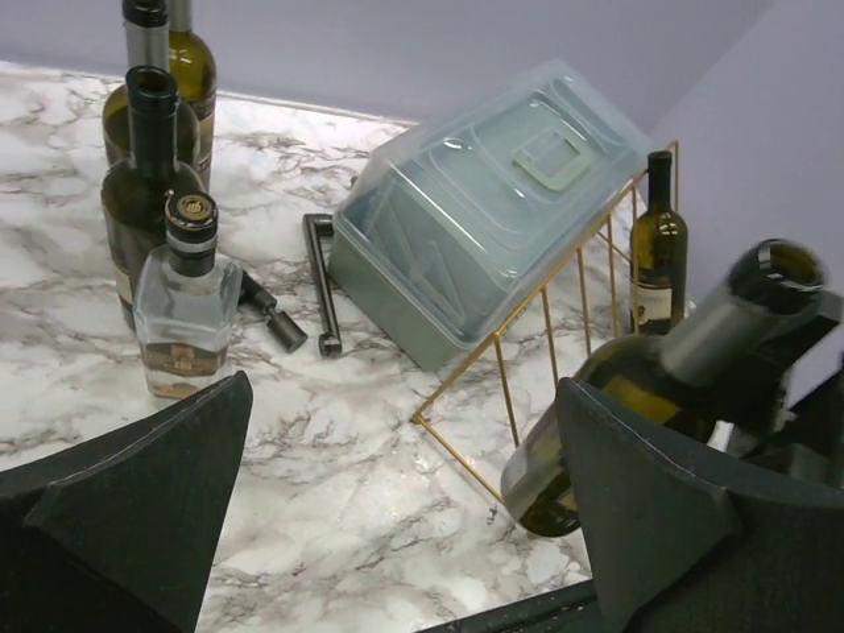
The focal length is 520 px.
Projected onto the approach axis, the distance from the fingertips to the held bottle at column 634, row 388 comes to 6.6 cm.
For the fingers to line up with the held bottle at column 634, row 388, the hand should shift 11.6 cm to the right.
